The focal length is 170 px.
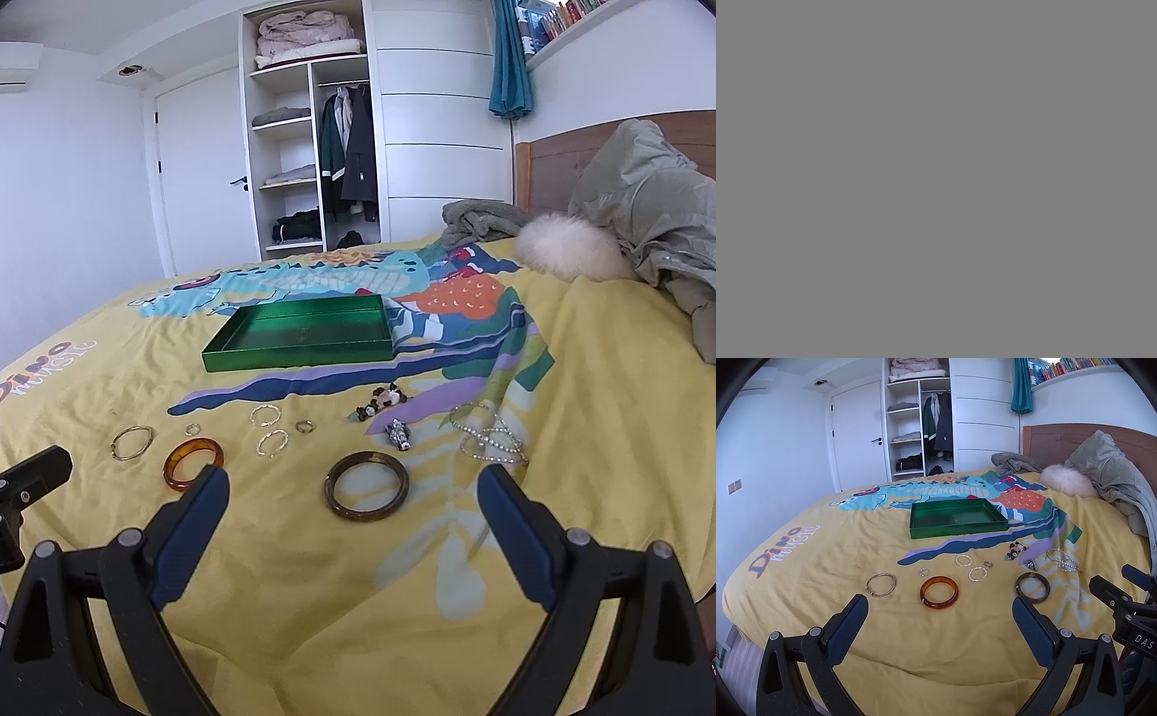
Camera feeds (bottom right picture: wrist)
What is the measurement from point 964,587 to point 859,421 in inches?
102.71

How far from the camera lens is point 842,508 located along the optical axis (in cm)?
78.8

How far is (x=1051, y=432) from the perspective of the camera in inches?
33.32

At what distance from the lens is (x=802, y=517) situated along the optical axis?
0.780 m

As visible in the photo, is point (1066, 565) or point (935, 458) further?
point (935, 458)

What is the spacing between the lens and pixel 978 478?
1.127 meters

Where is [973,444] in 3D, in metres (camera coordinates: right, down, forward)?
(0.347, -1.054, 1.514)

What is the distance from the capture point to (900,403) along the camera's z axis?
1319mm

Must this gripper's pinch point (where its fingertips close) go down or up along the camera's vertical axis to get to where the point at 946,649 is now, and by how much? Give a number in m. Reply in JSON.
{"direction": "down", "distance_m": 0.125}

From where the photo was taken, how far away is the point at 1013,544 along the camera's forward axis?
430 millimetres

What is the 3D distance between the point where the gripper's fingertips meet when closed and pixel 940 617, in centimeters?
17.1

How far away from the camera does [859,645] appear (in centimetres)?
22.9

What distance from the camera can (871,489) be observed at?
3.594ft

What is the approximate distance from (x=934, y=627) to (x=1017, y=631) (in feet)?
0.462

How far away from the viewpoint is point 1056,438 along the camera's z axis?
80.5 cm

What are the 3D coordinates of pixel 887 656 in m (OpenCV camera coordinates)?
(-0.083, 0.175, 0.217)

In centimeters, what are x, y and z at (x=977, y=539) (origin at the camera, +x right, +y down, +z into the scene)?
(10.3, -1.8, 47.0)

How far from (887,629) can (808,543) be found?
497 millimetres

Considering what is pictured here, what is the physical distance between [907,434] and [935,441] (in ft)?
1.522

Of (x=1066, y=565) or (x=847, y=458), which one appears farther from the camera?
(x=847, y=458)

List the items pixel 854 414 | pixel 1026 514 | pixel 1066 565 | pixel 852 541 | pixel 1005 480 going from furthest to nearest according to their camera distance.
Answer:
pixel 854 414 → pixel 1005 480 → pixel 1026 514 → pixel 852 541 → pixel 1066 565

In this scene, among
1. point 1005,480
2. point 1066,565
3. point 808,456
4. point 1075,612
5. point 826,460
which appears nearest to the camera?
point 1075,612

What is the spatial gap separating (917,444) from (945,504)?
1.730 meters

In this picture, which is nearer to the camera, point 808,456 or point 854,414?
point 808,456

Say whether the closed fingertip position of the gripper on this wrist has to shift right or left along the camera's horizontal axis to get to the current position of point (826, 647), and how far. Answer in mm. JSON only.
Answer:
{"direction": "left", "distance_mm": 50}

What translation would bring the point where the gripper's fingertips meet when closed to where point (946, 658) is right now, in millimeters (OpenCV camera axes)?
(9, 134, 83)

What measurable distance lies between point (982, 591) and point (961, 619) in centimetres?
7.5
